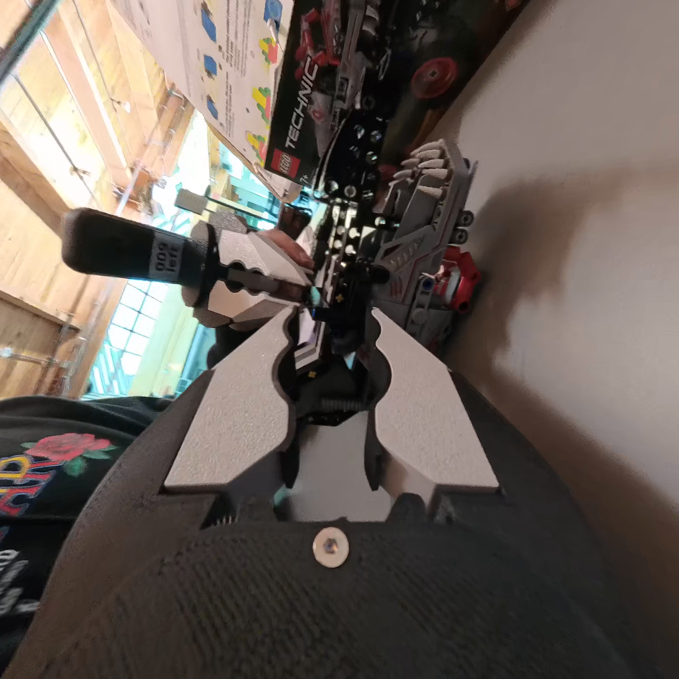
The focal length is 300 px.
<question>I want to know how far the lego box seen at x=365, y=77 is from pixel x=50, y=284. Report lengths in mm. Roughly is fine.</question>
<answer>Close to 5651 millimeters.</answer>
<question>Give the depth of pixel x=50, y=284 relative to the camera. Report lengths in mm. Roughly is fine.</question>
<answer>Looks like 4053 millimeters.</answer>
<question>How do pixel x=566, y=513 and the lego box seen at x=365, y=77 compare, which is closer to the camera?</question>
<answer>Pixel x=566, y=513 is nearer the lens.</answer>
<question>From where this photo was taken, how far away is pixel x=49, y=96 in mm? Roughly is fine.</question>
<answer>It's roughly 3229 millimeters from the lens.</answer>
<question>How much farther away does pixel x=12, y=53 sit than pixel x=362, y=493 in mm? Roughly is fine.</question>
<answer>2025 millimeters, approximately.</answer>
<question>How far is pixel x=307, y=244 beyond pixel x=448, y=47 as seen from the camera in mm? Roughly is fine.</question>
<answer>Pixel x=307, y=244 is farther by 524 millimeters.</answer>
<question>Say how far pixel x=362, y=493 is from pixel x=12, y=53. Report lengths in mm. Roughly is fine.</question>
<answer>That's roughly 4008 millimeters.</answer>
